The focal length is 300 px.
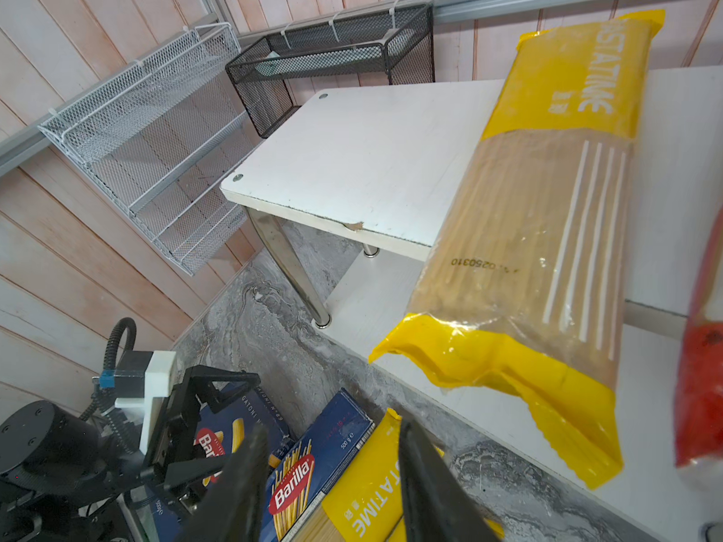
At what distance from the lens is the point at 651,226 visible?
16.6 cm

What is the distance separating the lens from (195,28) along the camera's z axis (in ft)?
1.782

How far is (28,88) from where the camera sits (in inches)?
16.12

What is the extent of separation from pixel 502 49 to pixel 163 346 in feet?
2.845

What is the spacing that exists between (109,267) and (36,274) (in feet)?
0.364

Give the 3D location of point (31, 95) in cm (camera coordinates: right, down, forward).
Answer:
(-52.0, -26.0, 41.4)

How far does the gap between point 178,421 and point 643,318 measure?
380 millimetres

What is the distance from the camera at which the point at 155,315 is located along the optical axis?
2.201ft

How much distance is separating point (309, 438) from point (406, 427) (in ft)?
1.339

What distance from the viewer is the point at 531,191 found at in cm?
16.0

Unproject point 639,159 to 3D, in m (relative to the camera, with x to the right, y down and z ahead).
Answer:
(0.159, -0.061, 0.194)

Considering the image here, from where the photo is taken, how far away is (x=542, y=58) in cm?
23.4

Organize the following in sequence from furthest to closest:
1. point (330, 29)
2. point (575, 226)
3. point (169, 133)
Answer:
point (169, 133) → point (330, 29) → point (575, 226)

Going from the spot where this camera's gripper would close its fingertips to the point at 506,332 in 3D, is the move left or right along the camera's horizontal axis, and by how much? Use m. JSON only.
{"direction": "right", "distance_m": 0.065}

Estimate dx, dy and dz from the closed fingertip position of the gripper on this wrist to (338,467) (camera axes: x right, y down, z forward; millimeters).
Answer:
(-22, 203, 322)

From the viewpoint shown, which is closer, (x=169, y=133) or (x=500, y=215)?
(x=500, y=215)

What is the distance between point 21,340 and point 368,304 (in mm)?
633

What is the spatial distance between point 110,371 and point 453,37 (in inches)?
22.34

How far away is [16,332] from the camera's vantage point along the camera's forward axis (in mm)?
475

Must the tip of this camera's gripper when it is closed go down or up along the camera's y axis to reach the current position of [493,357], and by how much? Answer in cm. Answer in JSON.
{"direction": "up", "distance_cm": 1.9}

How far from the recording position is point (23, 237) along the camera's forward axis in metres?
0.450

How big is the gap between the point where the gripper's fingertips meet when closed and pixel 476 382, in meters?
0.062

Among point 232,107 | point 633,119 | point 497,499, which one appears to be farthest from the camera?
point 232,107

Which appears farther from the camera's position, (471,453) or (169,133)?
(169,133)

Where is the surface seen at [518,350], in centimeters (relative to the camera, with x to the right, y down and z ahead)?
(5.5, 2.7, 11.5)

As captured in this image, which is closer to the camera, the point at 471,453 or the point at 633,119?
the point at 633,119

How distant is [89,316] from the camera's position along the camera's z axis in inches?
22.08
